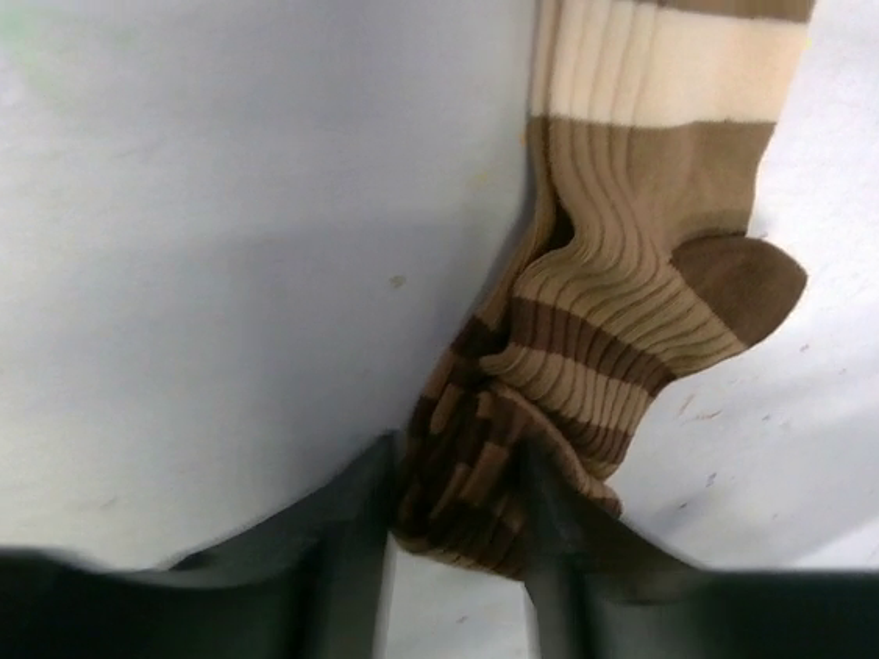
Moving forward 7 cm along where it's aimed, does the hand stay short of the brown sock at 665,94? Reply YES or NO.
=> NO
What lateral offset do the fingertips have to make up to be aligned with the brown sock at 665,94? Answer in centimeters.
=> 4.5 cm right
